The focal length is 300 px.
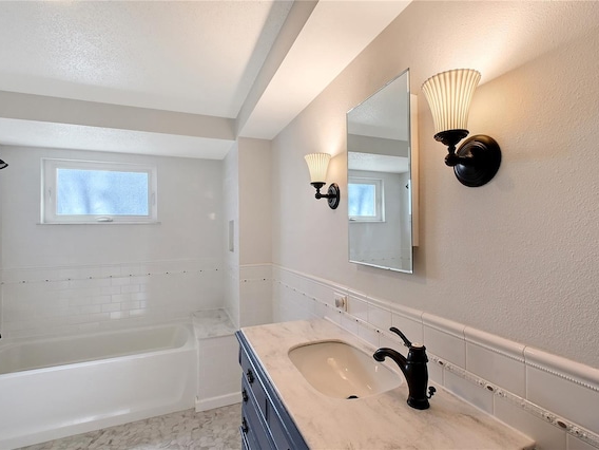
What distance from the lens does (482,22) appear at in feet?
2.87

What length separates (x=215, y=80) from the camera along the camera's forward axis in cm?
209

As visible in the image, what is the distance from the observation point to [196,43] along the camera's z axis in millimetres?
1673

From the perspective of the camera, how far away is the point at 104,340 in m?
3.11

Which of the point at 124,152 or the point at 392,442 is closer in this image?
the point at 392,442

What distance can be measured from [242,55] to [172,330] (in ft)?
9.27

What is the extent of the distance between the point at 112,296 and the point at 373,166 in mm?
3165

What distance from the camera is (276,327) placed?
1.61 metres

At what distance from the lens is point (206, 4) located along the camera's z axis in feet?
4.58

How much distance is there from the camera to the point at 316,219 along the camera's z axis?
1.96 m

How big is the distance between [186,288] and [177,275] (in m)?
0.18

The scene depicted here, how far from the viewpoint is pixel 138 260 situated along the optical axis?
10.9ft

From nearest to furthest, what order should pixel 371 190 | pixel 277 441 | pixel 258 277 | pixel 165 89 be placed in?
1. pixel 277 441
2. pixel 371 190
3. pixel 165 89
4. pixel 258 277

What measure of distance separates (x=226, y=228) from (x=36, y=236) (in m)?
1.82

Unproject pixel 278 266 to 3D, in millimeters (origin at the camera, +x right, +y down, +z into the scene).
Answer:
(-179, 366, 2627)

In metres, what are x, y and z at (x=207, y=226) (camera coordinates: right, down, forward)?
(-1.09, 0.02, 3.58)

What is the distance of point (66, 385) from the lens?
234 centimetres

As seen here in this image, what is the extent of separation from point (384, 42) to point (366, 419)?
1411 mm

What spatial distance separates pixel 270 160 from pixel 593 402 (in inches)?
102

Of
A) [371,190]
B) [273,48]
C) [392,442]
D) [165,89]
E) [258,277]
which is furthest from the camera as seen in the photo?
[258,277]

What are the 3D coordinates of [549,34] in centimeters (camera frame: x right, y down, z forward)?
(61, -46, 72)

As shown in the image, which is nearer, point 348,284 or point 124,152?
point 348,284

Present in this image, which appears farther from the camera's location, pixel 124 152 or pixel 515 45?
pixel 124 152
